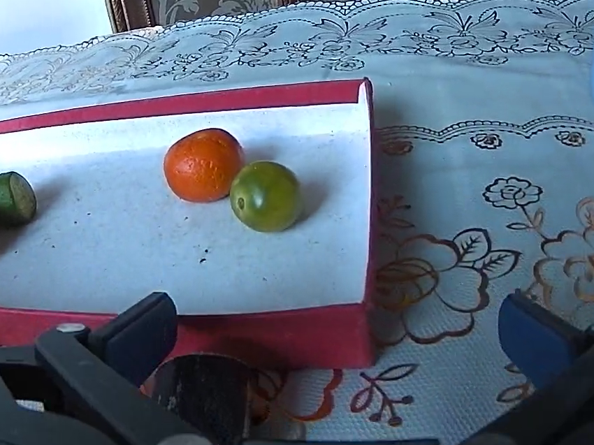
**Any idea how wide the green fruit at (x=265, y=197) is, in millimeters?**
33

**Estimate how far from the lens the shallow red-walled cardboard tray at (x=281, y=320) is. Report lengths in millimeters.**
164

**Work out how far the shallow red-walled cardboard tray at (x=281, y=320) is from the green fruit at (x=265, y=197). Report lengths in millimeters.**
85

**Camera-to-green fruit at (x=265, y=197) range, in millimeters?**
239

